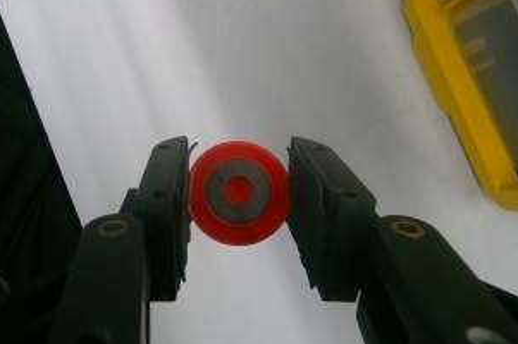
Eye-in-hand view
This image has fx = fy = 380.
- Please tell me the depth of the red disc as seen from the camera. Answer in centimeters. A rough figure will do. Return JSON.
- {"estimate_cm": 9}
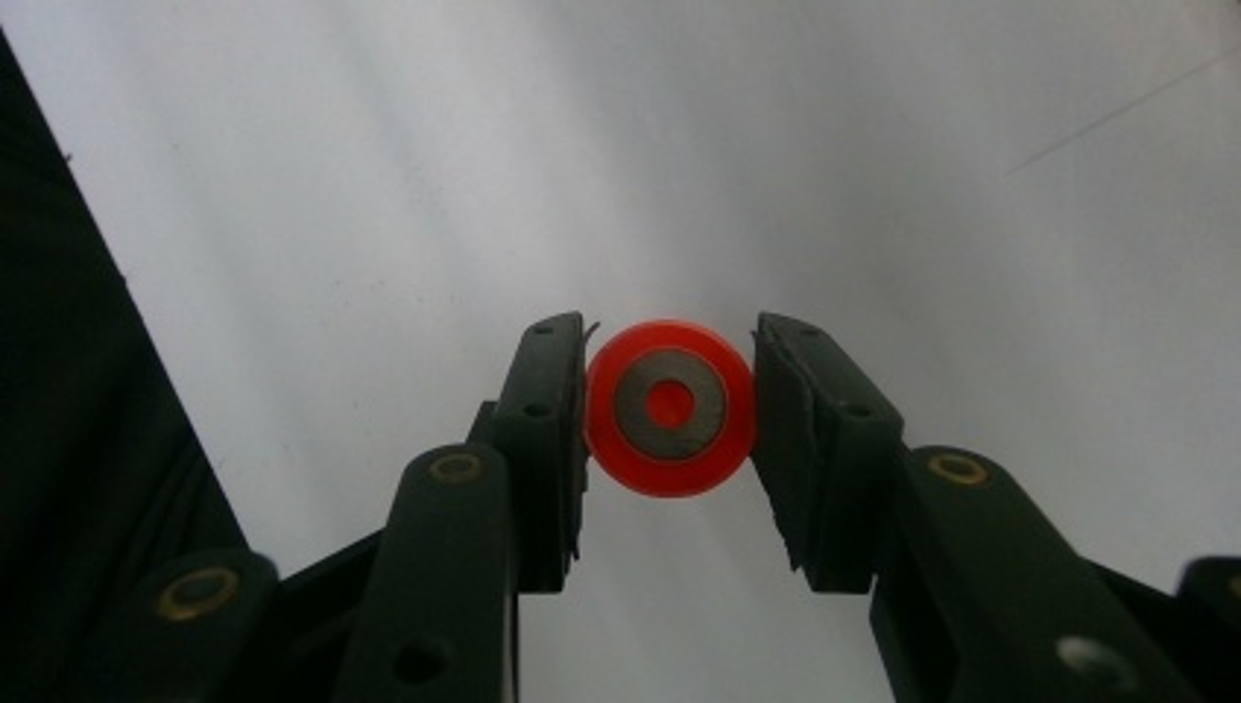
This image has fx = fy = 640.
- Please tell me the depth of the red disc as seen from the camera. Answer in centimeters. A rough figure will do. Return JSON.
- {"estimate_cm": 9}
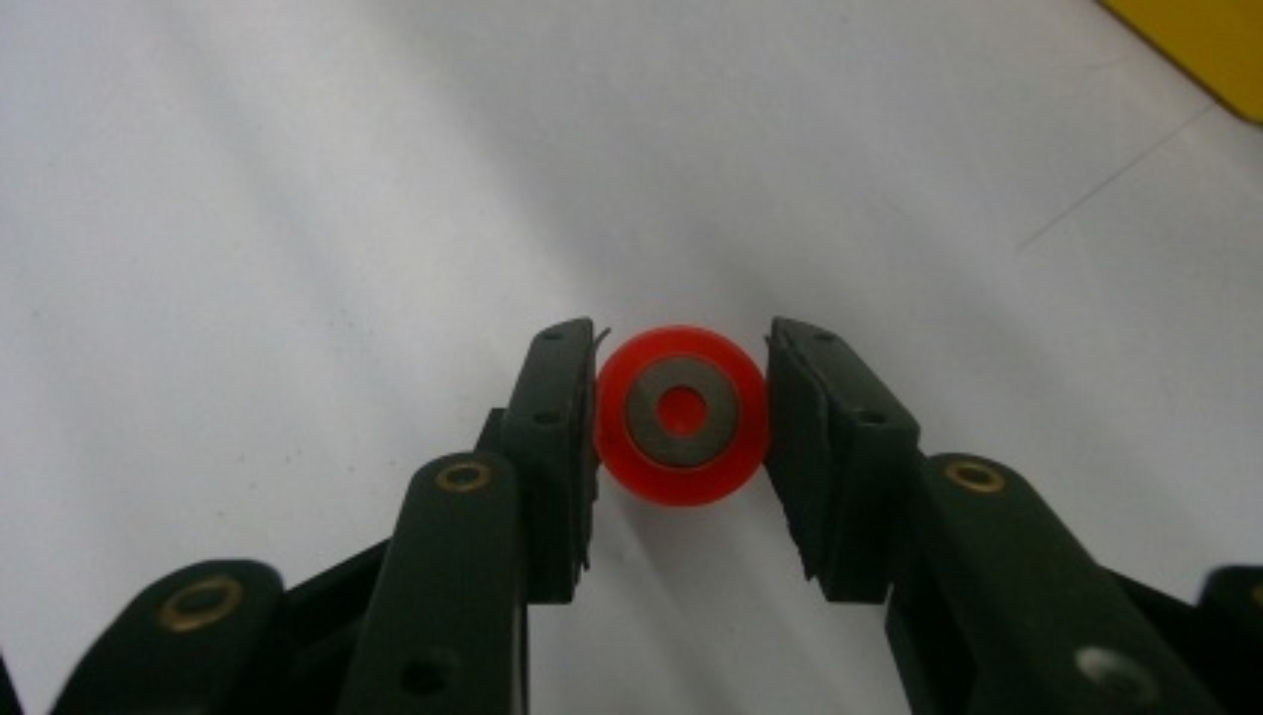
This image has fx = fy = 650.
- Please tell me the depth of the red disc as seen from the camera. Answer in centimeters. A rough figure will do. Return JSON.
- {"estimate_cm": 9}
